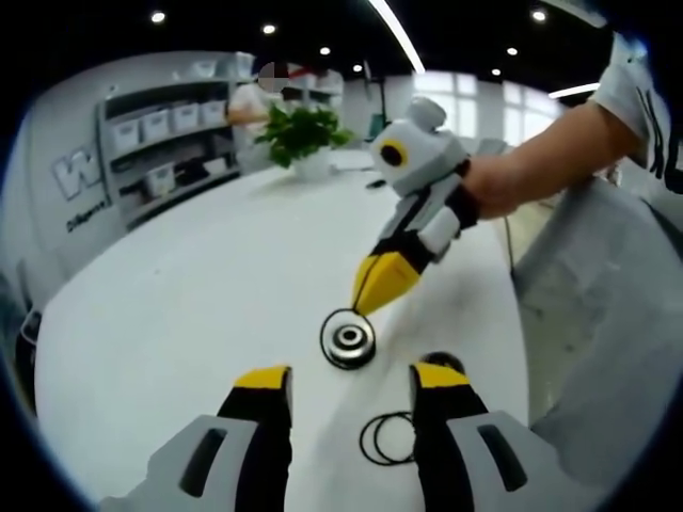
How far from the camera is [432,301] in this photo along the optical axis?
247mm

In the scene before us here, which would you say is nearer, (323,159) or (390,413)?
(390,413)

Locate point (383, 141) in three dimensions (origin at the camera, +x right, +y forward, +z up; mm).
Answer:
(33, 181, 108)

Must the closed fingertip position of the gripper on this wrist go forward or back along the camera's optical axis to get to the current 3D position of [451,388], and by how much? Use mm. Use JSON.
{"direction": "back", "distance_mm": 40}

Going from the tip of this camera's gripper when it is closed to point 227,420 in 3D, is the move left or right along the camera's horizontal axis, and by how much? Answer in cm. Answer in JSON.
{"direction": "left", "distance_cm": 4.4}

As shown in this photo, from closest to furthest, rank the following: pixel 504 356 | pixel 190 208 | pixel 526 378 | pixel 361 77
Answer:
1. pixel 526 378
2. pixel 504 356
3. pixel 190 208
4. pixel 361 77

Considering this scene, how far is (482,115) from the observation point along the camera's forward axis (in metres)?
3.321

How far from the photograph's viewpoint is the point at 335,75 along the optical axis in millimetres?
3335

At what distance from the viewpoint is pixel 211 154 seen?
2.150 metres

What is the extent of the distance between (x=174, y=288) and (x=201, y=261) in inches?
3.15

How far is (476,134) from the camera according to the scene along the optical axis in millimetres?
3608

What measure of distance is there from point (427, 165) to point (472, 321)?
16.6 centimetres

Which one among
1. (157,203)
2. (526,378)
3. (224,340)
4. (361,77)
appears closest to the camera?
(526,378)

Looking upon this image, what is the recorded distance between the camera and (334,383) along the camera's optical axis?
171mm

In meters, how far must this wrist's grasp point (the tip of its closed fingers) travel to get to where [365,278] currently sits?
0.072

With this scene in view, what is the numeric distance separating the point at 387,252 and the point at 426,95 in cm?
522.7

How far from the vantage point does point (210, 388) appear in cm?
15.9

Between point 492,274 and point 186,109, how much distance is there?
242.4 centimetres

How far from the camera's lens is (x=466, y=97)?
328.1 centimetres

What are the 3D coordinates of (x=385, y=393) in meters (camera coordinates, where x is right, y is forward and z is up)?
(0.031, 0.160, -0.106)

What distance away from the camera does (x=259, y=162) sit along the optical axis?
4.167ft

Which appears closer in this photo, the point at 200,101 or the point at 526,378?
the point at 526,378

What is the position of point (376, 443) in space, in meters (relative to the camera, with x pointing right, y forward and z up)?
(0.021, 0.123, -0.129)

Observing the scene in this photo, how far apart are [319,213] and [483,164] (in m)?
0.381

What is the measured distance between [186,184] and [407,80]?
4694 mm

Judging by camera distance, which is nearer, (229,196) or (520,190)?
(520,190)

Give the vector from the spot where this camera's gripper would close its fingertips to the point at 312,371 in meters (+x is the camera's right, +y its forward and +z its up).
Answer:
(-0.034, 0.067, -0.038)
